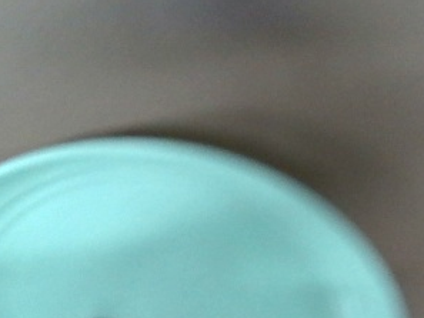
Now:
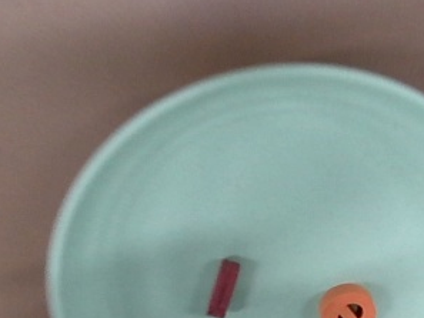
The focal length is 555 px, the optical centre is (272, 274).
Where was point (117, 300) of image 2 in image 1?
out of view
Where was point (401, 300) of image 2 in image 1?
out of view
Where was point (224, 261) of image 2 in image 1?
out of view
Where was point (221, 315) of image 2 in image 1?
out of view
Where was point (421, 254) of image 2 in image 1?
out of view
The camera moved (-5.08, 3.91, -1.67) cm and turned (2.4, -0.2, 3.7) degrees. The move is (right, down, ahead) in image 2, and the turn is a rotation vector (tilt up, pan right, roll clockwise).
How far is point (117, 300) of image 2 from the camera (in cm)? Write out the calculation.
Same point in image 1: out of view, so can't triangulate
Estimated depth ≈ 24.1 cm
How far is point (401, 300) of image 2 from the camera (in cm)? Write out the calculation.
Same point in image 1: out of view, so can't triangulate
Estimated depth ≈ 25.5 cm
